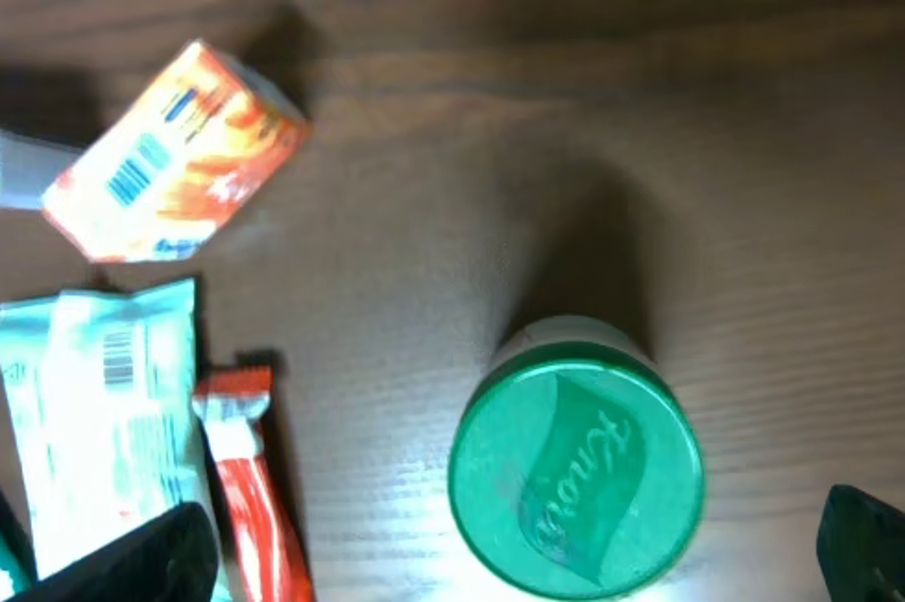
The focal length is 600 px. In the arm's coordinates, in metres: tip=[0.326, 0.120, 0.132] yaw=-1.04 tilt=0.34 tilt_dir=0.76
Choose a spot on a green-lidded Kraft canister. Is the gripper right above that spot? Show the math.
Green-lidded Kraft canister: pixel (577, 484)
Where the gripper would land: (523, 448)
Offset right in the picture ≈ 0.013 m
Offset up in the picture ≈ -0.009 m
Picture right, in the arm's axes = (cos(yaw), sin(yaw)) = (cos(-1.04), sin(-1.04)) = (0.506, -0.862)
Picture up, in the arm's axes = (-sin(yaw), cos(yaw)) = (0.862, 0.506)
Move = offset right * picture right + offset up * picture up = 0.013 * (0.506, -0.862) + (-0.009) * (0.862, 0.506) = (-0.001, -0.016) m
Goal = tip + move = (0.326, 0.120) + (-0.001, -0.016) = (0.325, 0.104) m
Length of the move = sqrt((-0.001)^2 + (-0.016)^2) = 0.016 m
Lined up (within 0.02 m)? 0.016 < 0.02, so yes
